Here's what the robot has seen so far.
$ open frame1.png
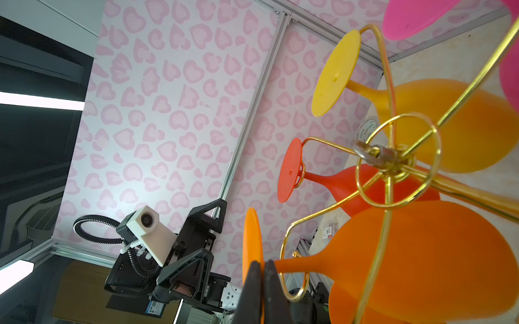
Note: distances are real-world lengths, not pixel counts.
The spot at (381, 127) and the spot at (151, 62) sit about 758 mm from each other.
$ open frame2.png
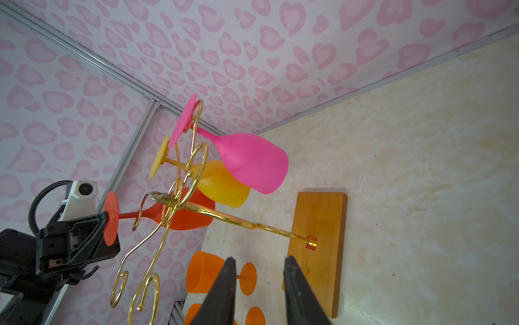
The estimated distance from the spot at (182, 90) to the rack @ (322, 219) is 680 mm.
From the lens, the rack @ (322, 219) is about 393 mm away.
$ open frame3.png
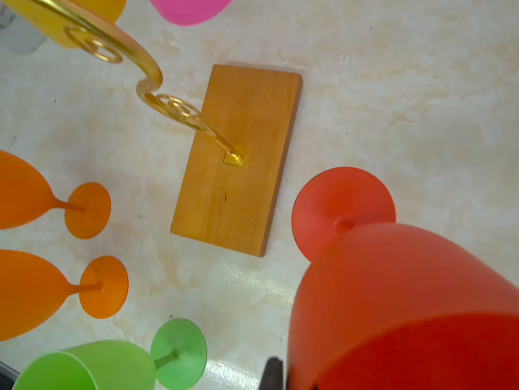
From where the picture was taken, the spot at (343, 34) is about 401 mm away.
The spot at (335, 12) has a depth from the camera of 410 mm.
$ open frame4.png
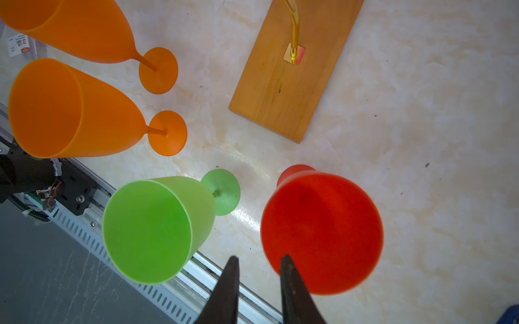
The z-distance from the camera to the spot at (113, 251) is 158 mm.
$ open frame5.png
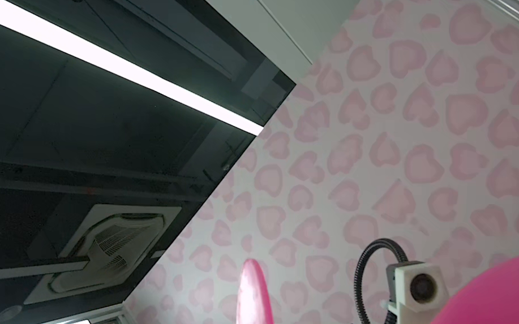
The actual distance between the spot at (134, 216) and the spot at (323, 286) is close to 2458 mm.
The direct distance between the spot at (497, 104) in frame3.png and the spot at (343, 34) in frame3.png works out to 196 mm.
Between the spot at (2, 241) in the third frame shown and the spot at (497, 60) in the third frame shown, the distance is 702 mm.
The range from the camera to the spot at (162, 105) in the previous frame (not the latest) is 321 mm.
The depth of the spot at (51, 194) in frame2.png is 593 mm.
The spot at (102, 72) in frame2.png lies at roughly 695 mm from the camera.
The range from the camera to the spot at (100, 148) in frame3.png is 484 mm.
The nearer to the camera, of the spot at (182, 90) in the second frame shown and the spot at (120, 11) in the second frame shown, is the spot at (120, 11) in the second frame shown.
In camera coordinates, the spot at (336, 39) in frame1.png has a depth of 678 mm.
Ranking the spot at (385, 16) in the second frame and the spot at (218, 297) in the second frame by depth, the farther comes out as the spot at (385, 16) in the second frame.
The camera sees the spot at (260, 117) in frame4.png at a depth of 275 mm.
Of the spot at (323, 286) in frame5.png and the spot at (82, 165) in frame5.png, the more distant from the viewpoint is the spot at (82, 165) in frame5.png.
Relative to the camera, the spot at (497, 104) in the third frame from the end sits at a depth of 332 mm.
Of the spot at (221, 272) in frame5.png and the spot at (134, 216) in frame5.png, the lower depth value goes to the spot at (221, 272) in frame5.png.
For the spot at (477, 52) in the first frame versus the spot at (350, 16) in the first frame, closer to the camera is the spot at (477, 52) in the first frame.
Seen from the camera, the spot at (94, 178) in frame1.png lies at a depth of 703 mm.
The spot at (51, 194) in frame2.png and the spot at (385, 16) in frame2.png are 1015 mm apart.
